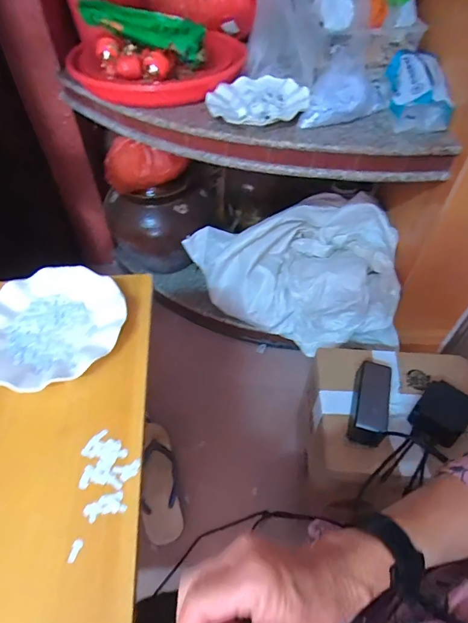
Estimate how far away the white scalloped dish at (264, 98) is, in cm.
71.9
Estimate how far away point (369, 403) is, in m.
0.609
